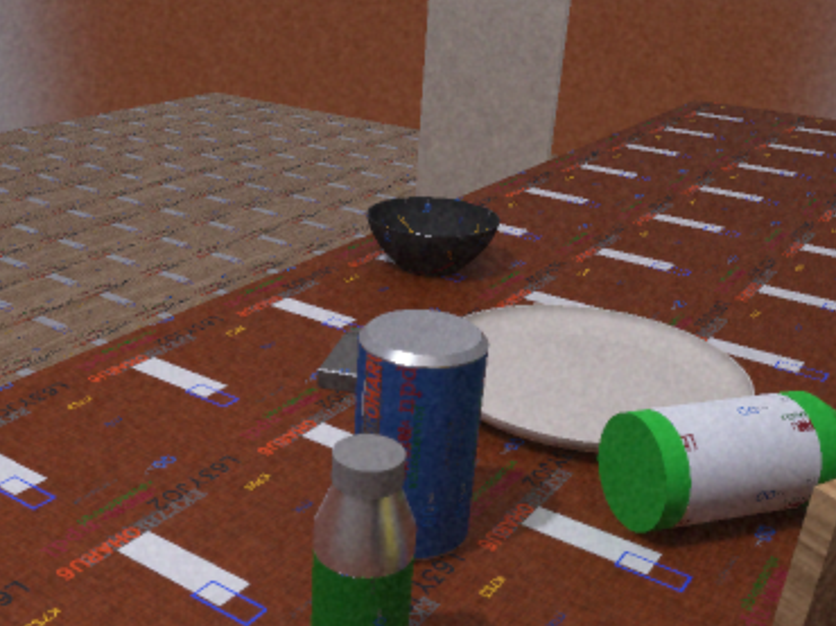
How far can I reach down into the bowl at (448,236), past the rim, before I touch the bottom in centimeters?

4.8

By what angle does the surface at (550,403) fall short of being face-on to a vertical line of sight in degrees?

0

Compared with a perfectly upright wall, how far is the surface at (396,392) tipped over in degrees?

0

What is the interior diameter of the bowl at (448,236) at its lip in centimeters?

12.1

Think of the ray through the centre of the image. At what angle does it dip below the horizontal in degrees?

22

